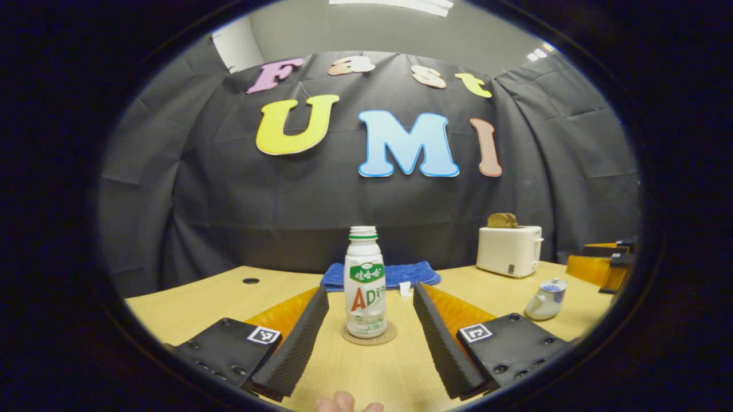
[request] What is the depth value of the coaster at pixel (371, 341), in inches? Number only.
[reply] 9.3
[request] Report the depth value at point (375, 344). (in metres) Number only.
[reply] 0.226
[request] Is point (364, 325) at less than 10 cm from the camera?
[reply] no
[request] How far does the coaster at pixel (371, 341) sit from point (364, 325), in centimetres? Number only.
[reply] 5.0
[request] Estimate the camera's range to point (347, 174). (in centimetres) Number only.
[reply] 60.2
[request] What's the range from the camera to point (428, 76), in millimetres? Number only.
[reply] 654
